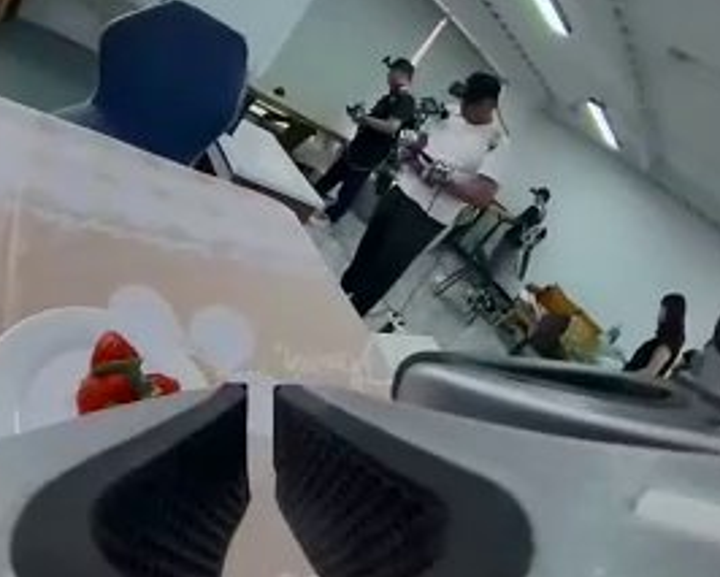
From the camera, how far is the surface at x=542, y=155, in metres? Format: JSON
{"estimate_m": 5.24}
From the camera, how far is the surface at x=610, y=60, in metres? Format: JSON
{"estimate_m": 3.40}
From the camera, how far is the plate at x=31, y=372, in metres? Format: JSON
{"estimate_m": 0.20}
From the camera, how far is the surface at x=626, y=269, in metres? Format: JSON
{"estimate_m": 4.95}
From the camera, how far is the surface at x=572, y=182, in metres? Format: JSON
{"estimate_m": 5.14}
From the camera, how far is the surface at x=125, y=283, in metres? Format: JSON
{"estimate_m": 0.31}
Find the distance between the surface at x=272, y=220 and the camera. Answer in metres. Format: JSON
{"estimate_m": 0.58}
